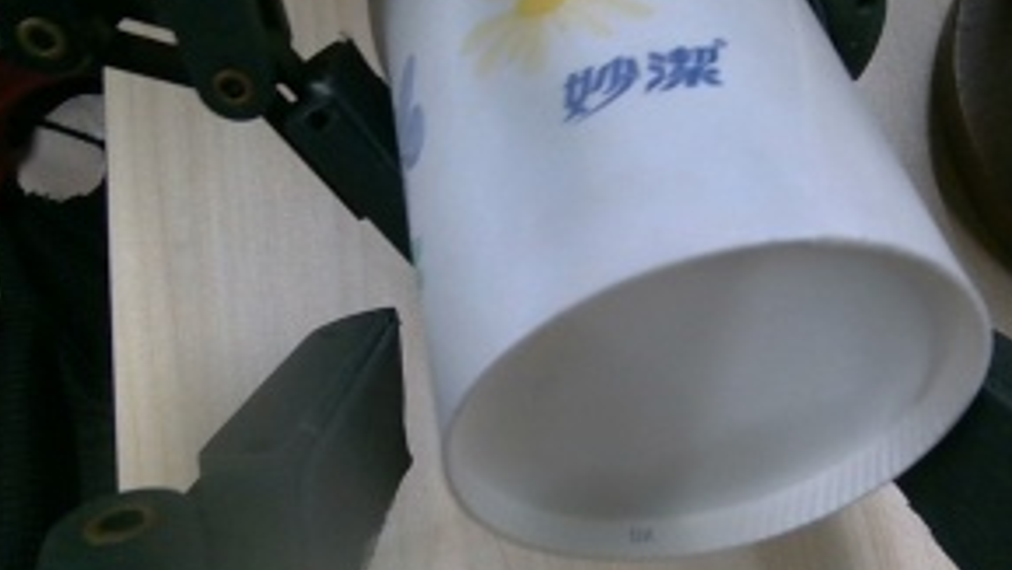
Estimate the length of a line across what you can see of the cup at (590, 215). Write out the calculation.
Real size ≈ 4.1 cm
Edges: (415, 244), (902, 165)
Apparent size = √((902 - 415)² + (244 - 165)²) = 493 px
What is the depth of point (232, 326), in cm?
16.7
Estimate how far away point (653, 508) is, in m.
0.09
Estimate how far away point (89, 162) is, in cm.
28.0
